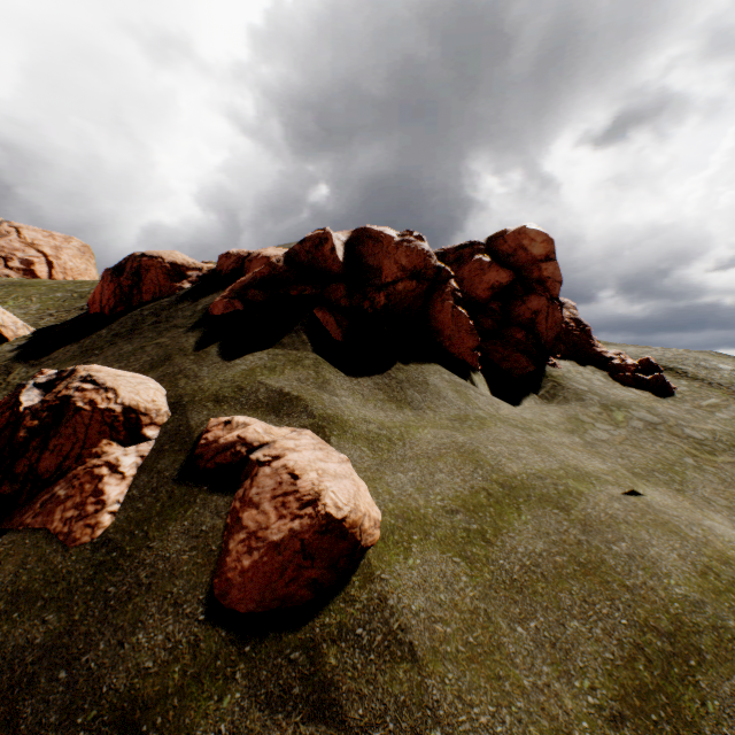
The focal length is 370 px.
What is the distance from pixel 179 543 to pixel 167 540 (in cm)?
31

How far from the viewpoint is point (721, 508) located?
11.0 m

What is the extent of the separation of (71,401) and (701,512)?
56.2ft

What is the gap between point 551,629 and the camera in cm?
587

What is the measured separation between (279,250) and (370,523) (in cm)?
1643

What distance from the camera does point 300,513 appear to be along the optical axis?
612 centimetres

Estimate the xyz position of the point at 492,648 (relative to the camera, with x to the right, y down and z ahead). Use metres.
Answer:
(1.84, 4.14, 5.41)

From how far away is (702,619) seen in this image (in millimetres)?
6328

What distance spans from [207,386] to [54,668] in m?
6.53

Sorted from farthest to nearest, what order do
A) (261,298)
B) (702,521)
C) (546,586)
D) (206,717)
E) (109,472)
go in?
1. (261,298)
2. (702,521)
3. (109,472)
4. (546,586)
5. (206,717)

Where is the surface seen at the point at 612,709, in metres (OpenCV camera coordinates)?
(3.43, 4.78, 5.14)

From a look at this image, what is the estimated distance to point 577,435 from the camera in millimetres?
13758

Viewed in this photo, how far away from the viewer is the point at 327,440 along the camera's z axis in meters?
8.81

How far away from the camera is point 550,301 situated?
72.8 ft

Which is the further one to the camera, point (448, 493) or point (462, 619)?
point (448, 493)

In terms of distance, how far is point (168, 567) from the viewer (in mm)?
6176

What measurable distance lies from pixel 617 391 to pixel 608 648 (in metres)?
16.4

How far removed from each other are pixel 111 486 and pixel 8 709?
3614mm

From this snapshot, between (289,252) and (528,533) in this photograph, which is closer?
(528,533)

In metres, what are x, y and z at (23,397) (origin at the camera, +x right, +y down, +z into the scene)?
(-8.90, 0.79, 9.51)

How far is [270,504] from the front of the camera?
6.54 m

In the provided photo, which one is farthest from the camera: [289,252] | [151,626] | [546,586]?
[289,252]

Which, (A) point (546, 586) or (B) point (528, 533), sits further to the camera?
(B) point (528, 533)
